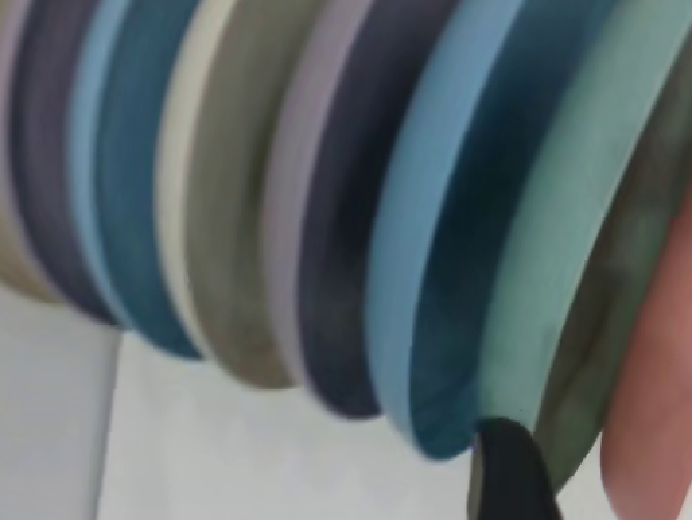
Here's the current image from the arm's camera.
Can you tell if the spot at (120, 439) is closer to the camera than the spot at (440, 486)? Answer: no
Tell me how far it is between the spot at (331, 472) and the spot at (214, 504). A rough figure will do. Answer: approx. 0.09 m
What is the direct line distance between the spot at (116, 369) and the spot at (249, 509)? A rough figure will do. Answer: approx. 0.12 m
